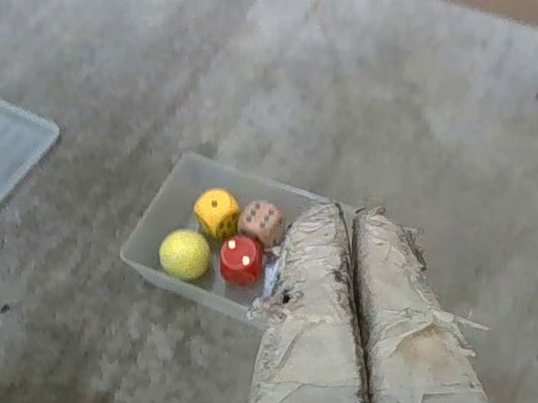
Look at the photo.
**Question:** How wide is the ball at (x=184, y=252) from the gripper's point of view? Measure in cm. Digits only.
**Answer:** 6.4

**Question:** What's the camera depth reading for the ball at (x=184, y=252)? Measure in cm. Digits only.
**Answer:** 73.4

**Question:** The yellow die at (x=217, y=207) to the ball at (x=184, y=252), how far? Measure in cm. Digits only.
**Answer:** 7.8

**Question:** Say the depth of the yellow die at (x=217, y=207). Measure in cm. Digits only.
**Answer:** 76.8

